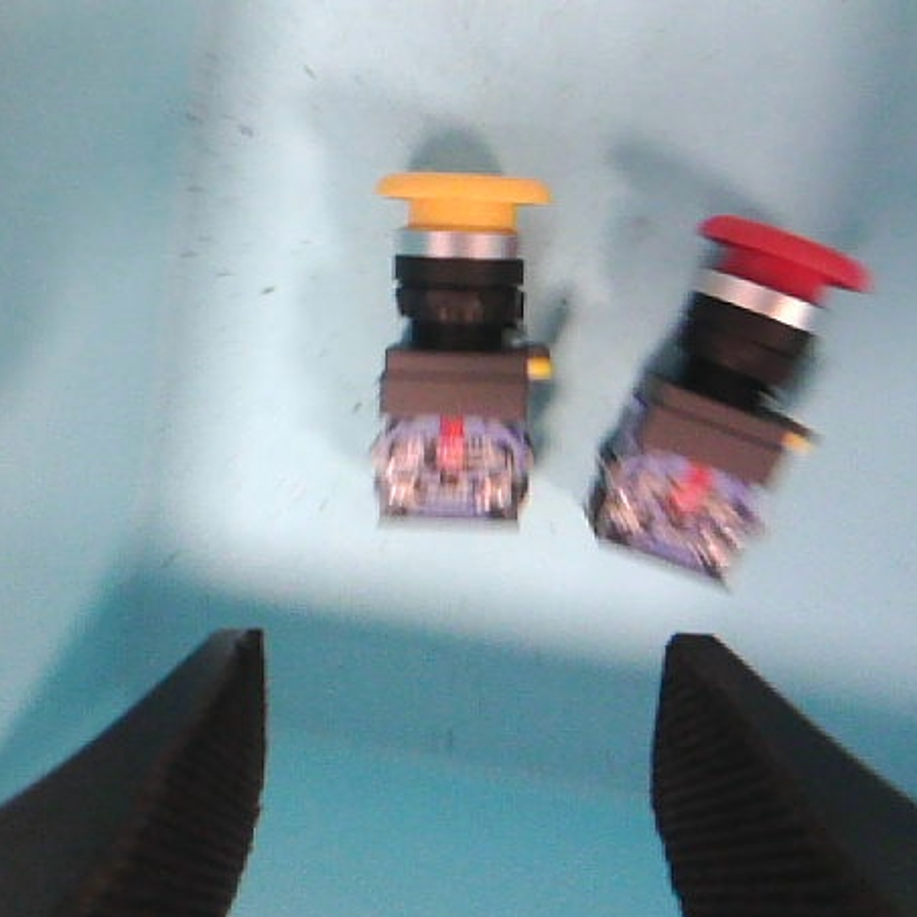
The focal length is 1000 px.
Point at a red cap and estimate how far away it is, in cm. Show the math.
Location: (763, 254)
Edges: (700, 232), (863, 289)
Size in the image = sqrt((863 - 700)**2 + (289 - 232)**2) = 173 px
Physical size ~ 3.7 cm
Depth = focal length * physical size / size in the image = 1000 * 3.7 / 173 = 21.4 cm
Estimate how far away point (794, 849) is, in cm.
7.8
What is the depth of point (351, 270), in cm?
25.0
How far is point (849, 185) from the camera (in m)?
0.246
